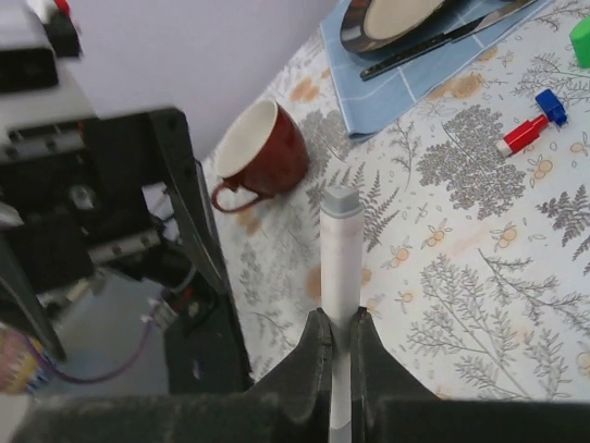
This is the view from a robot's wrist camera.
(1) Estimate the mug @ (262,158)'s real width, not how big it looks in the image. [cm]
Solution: Roughly 11.2 cm.
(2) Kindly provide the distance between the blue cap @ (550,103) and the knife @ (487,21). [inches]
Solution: The distance is about 6.4 in.
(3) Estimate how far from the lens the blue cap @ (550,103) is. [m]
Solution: It's about 0.327 m away.
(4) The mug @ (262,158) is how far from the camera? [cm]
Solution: I'd estimate 47.2 cm.
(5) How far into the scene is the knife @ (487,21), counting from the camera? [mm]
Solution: About 432 mm.
